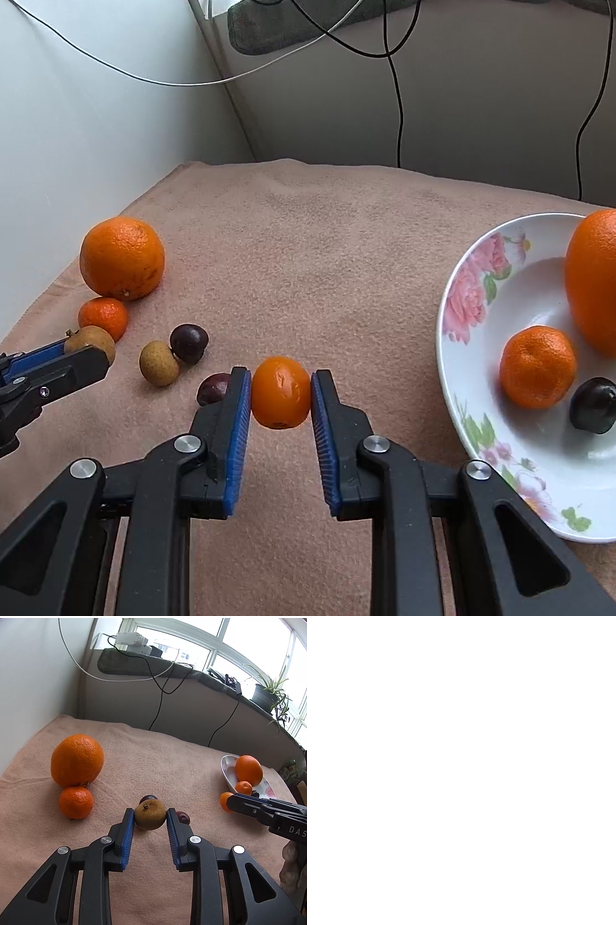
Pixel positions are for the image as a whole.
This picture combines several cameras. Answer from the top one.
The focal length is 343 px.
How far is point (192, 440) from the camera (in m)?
0.078
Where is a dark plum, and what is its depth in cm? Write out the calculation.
Pixel: (189, 343)
Edge pixels: (170, 333), (204, 352)
Size in the image = √((204 − 170)² + (352 − 333)²) = 39 px
Actual size ≈ 2.5 cm
Distance = focal length × actual size / size in the image = 343 × 2.5 / 39 = 22.0 cm
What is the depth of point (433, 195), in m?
0.243
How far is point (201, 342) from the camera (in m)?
0.205
